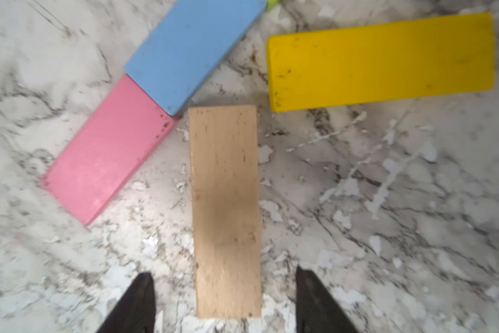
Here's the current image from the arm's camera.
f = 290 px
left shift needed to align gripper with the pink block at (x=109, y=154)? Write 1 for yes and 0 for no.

1

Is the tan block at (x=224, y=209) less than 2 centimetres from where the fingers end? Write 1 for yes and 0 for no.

0

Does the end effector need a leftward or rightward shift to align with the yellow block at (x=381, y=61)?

Right, as far as I can tell.

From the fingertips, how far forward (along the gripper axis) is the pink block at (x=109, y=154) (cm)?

Something like 4.4 centimetres.

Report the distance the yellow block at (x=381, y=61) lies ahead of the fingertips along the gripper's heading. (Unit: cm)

5.7 centimetres ahead.

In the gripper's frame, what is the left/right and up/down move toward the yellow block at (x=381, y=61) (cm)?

You'd move 6.6 centimetres to the right and 5.5 centimetres up.

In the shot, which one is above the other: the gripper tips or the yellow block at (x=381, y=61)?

In the shot, the yellow block at (x=381, y=61) is above the gripper tips.

